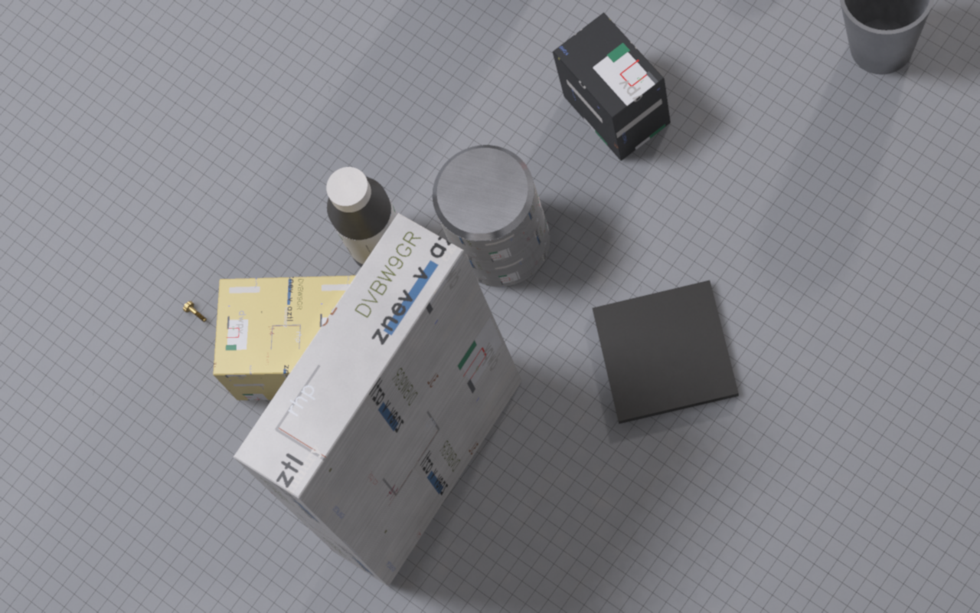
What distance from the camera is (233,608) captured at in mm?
1487

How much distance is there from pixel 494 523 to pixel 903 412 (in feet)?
1.01

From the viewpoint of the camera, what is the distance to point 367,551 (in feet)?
4.54

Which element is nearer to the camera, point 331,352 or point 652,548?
point 331,352

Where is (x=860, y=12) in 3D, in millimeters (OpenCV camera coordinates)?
(282, -224, 1539)

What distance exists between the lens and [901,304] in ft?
4.88

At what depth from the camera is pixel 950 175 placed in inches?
59.60

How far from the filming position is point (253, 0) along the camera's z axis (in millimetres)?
1646

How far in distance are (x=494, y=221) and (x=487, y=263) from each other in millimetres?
55

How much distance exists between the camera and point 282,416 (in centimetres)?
122.4

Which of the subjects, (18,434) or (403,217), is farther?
(18,434)

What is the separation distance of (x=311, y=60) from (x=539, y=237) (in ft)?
0.87

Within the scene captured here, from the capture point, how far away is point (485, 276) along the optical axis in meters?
1.51

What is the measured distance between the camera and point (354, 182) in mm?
1448

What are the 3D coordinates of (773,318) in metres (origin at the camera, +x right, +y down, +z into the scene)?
(0.211, 0.009, 1.498)

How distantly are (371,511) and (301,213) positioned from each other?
0.32 metres
